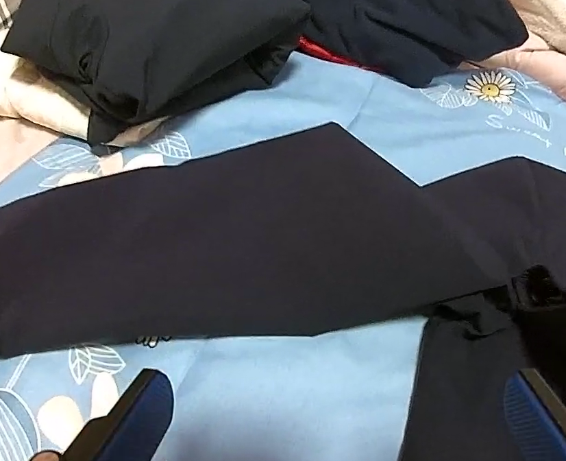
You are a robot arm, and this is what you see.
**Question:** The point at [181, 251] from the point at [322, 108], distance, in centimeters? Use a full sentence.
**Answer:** The segment joining the point at [181, 251] and the point at [322, 108] has a length of 23.0 centimeters.

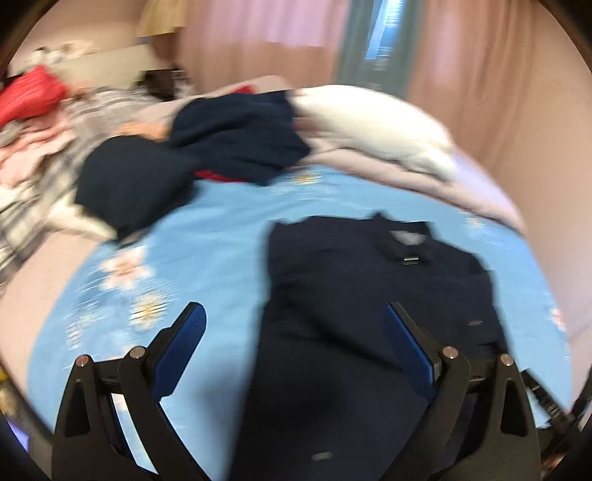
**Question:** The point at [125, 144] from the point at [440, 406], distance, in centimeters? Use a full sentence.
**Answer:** The segment joining the point at [125, 144] and the point at [440, 406] has a length of 64.5 centimeters.

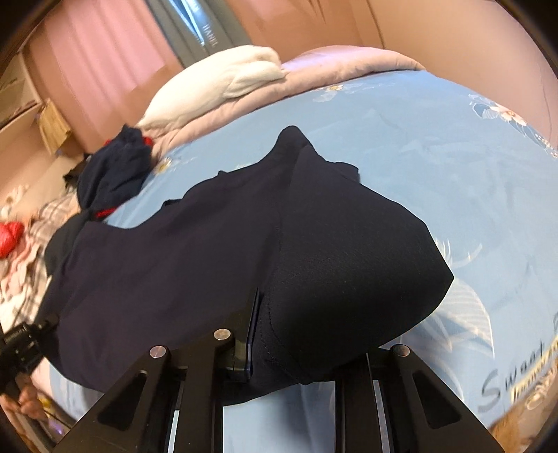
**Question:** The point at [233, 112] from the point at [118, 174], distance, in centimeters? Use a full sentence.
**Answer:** The segment joining the point at [233, 112] and the point at [118, 174] has a length of 42.9 centimeters.

